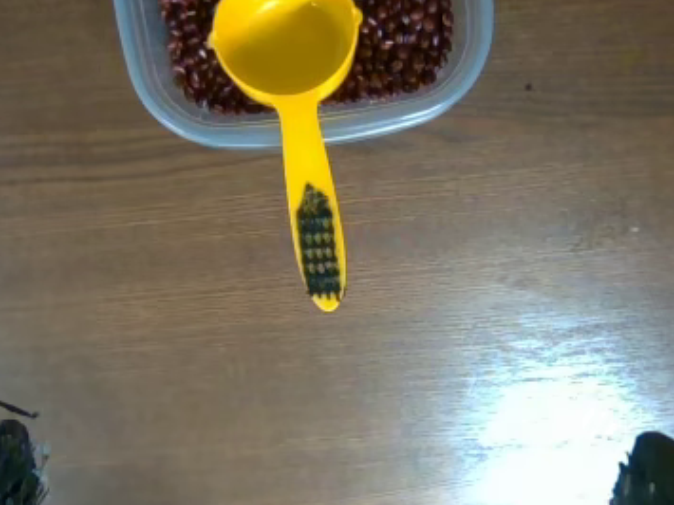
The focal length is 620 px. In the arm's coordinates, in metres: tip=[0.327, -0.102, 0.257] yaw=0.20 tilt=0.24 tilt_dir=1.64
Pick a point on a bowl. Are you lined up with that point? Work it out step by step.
Bowl: at (359, 116)
Going straight down, the gripper lands at: (324, 239)
Offset right in the picture ~ 0.016 m
Offset up in the picture ~ 0.051 m
Picture right, in the arm's axes = (cos(yaw), sin(yaw)) = (cos(0.20), sin(0.20)) = (0.980, 0.199)
Picture up, in the arm's axes = (-sin(yaw), cos(yaw)) = (-0.199, 0.980)
Move = offset right * picture right + offset up * picture up = 0.016 * (0.980, 0.199) + 0.051 * (-0.199, 0.980) = (0.006, 0.053) m
New position = tip + move = (0.327, -0.102) + (0.006, 0.053) = (0.333, -0.049) m
Length of the move = sqrt(0.006**2 + 0.053**2) = 0.053 m
Lined up (within 0.02 m)? 0.053 >= 0.02, so no
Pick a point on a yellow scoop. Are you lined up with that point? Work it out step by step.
Yellow scoop: at (287, 18)
Going straight down, the gripper lands at: (324, 239)
Offset right in the picture ~ -0.016 m
Offset up in the picture ~ 0.095 m
Picture right, in the arm's axes = (cos(yaw), sin(yaw)) = (cos(0.20), sin(0.20)) = (0.980, 0.199)
Picture up, in the arm's axes = (-sin(yaw), cos(yaw)) = (-0.199, 0.980)
Move = offset right * picture right + offset up * picture up = -0.016 * (0.980, 0.199) + 0.095 * (-0.199, 0.980) = (-0.035, 0.090) m
New position = tip + move = (0.327, -0.102) + (-0.035, 0.090) = (0.292, -0.012) m
Length of the move = sqrt((-0.035)**2 + 0.090**2) = 0.097 m
Lined up (within 0.02 m)? 0.097 >= 0.02, so no
